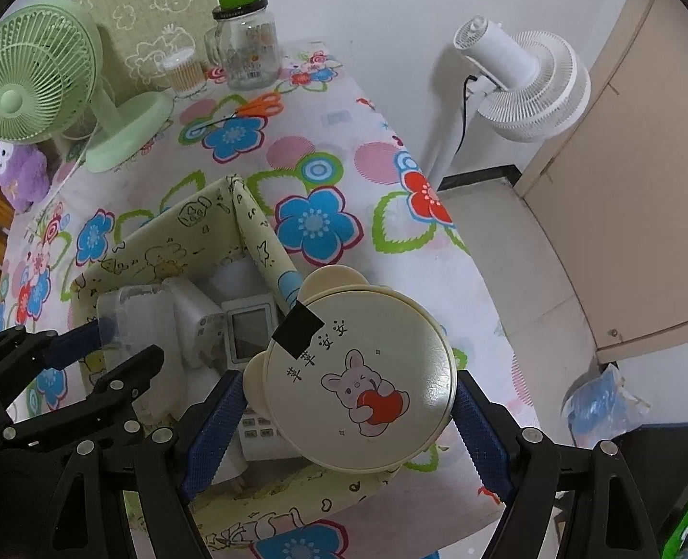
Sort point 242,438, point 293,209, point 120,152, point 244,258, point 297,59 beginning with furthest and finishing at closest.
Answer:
1. point 297,59
2. point 120,152
3. point 293,209
4. point 244,258
5. point 242,438

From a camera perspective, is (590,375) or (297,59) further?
(590,375)

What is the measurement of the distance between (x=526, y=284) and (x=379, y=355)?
1.173 metres

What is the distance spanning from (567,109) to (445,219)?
397 millimetres

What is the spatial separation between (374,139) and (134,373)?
12.41 inches

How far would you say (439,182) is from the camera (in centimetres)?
76.5

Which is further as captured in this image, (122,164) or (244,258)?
(122,164)

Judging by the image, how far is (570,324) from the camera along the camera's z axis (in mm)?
967

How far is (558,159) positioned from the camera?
2.808 feet

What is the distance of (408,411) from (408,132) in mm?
819

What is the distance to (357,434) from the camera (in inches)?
3.91

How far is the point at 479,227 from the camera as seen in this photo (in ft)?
3.644

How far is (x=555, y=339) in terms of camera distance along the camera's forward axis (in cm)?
94.9

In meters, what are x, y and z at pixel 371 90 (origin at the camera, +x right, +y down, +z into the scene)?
(0.062, -0.437, 0.579)

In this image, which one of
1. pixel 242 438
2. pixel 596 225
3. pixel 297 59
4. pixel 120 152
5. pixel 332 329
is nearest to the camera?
pixel 332 329

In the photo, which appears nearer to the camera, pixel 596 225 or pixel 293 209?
pixel 293 209

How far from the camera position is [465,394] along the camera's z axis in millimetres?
92

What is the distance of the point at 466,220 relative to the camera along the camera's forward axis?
1122 mm

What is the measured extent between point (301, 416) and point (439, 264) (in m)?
0.195

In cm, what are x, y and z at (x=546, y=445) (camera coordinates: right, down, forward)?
(5.7, 4.6, 5.9)

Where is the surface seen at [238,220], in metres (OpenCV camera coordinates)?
(-0.067, -0.038, 0.177)

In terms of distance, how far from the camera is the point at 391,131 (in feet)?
1.041

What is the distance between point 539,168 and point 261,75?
113.1cm
